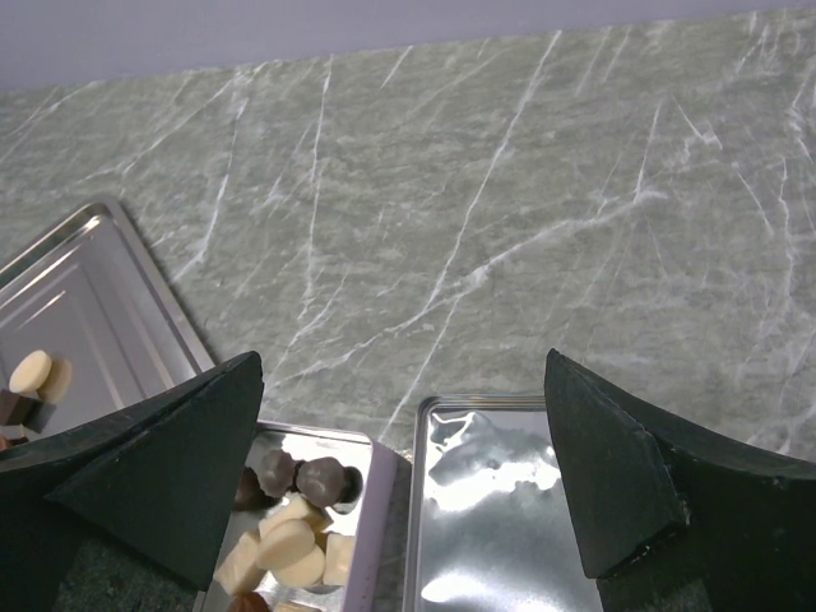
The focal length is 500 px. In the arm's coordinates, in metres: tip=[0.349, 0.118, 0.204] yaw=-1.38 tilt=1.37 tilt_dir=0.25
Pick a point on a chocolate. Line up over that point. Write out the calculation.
Chocolate: pixel (250, 497)
Going straight down, the gripper lands at: (496, 474)
Offset right in the picture ≈ -0.162 m
Offset up in the picture ≈ -0.014 m
Picture right, in the arm's axes = (cos(yaw), sin(yaw)) = (cos(-1.38), sin(-1.38)) = (0.190, -0.982)
Picture up, in the arm's axes = (-sin(yaw), cos(yaw)) = (0.982, 0.190)
Move = offset right × picture right + offset up × picture up = -0.162 × (0.190, -0.982) + (-0.014) × (0.982, 0.190) = (-0.045, 0.156) m
New position = tip + move = (0.349, 0.118) + (-0.045, 0.156) = (0.304, 0.274) m
Distance to move = √((-0.045)² + 0.156²) = 0.162 m
Already lined up (within 0.02 m)? 0.162 ≥ 0.02, so no
